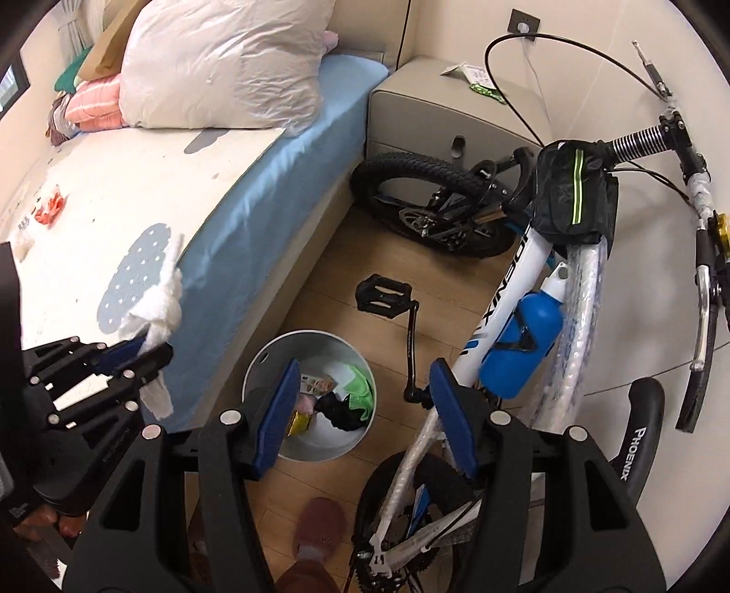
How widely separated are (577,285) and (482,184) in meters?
0.283

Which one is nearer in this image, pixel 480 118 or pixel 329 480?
pixel 480 118

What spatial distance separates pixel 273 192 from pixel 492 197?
0.354m

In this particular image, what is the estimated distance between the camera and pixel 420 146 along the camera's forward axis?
58.3 cm

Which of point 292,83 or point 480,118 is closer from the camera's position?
point 292,83

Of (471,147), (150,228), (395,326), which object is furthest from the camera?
(395,326)

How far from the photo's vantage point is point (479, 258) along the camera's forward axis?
0.861 meters

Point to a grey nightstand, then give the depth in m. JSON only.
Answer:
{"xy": [433, 114], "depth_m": 0.494}

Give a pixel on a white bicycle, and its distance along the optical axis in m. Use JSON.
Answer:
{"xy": [515, 291], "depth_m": 0.352}

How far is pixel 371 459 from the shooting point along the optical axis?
0.610m

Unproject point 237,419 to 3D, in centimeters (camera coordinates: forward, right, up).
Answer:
(7.1, -3.8, -3.8)

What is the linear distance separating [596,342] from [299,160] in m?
0.479

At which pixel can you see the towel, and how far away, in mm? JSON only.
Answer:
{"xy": [158, 305], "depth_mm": 158}

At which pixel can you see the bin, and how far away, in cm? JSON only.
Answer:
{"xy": [269, 361], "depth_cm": 48.4}

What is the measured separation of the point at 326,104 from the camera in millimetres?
443

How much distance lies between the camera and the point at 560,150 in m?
0.250

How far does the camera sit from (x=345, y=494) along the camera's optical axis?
0.567m

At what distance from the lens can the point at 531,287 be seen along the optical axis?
1.140ft

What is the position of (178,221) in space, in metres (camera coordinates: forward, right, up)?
(0.290, -0.235, 0.091)

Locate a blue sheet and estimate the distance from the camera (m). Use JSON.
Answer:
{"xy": [274, 182], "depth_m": 0.370}

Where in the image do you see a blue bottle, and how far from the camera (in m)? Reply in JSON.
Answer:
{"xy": [520, 337], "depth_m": 0.303}

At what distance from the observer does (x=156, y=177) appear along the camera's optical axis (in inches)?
13.24

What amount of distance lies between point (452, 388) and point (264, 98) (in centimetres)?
44.0
